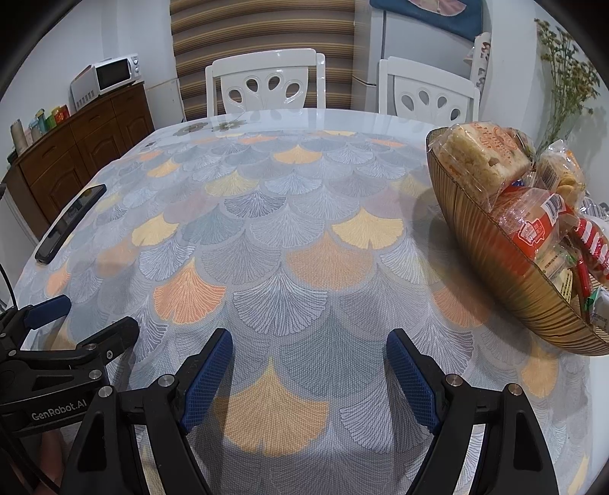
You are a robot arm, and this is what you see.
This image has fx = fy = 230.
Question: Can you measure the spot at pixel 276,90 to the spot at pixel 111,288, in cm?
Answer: approximately 67.6 cm

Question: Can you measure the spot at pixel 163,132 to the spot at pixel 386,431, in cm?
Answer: approximately 70.3 cm

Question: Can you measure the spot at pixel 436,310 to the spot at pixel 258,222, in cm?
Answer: approximately 14.8 cm

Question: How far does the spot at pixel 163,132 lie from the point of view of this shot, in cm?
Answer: approximately 45.2 cm

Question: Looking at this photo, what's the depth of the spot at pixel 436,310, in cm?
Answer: approximately 13.3 cm

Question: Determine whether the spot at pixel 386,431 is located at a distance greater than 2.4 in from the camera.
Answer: yes

